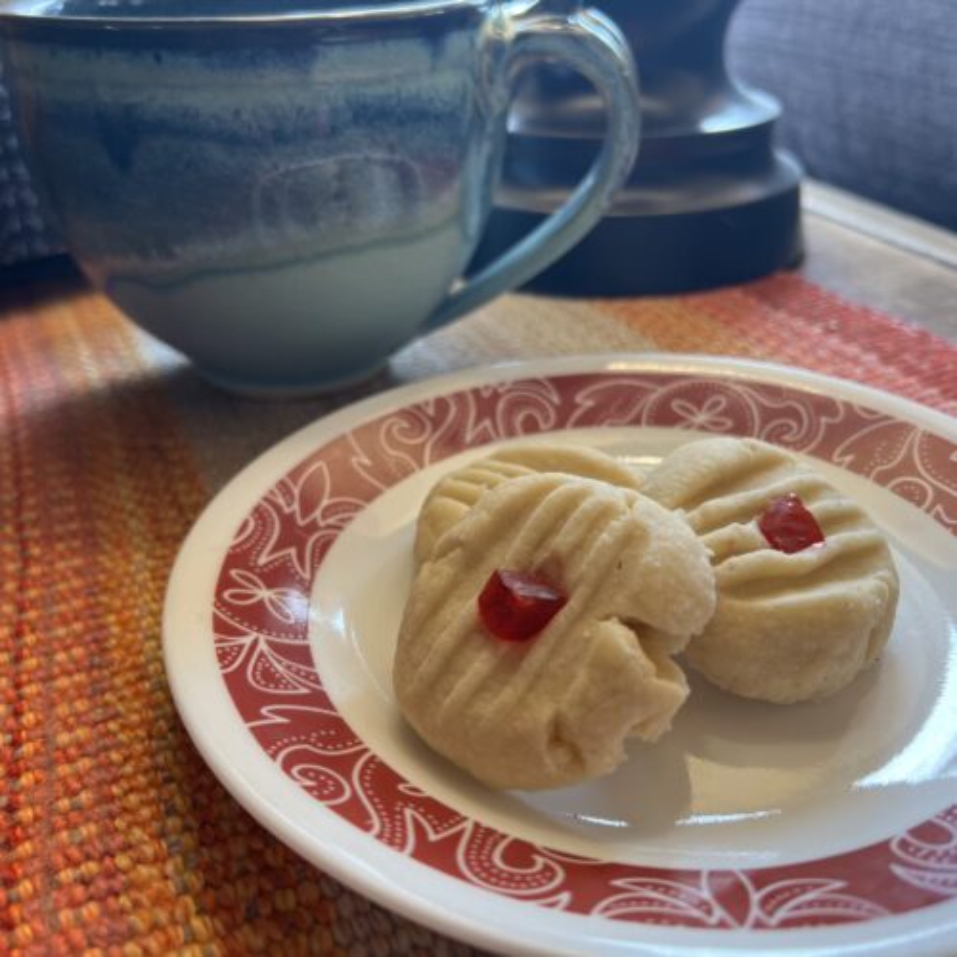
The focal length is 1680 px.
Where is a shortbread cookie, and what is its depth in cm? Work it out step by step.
Pixel: (565, 645)
Edges: (443, 753), (661, 508)
Size in pixels = √((661 − 443)² + (753 − 508)²) = 328 px
True size ≈ 4.9 cm
Distance from the camera = focal length × true size ÷ size in pixels = 1680 × 4.9 ÷ 328 = 25.1 cm
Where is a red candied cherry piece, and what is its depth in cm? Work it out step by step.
Pixel: (517, 605)
Edges: (479, 607), (567, 600)
Size in pixels = √((567 − 479)² + (607 − 600)²) = 88 px
True size ≈ 1.3 cm
Distance from the camera = focal length × true size ÷ size in pixels = 1680 × 1.3 ÷ 88 = 24.8 cm
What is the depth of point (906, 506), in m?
0.304
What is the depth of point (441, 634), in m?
0.256
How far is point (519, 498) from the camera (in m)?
0.267
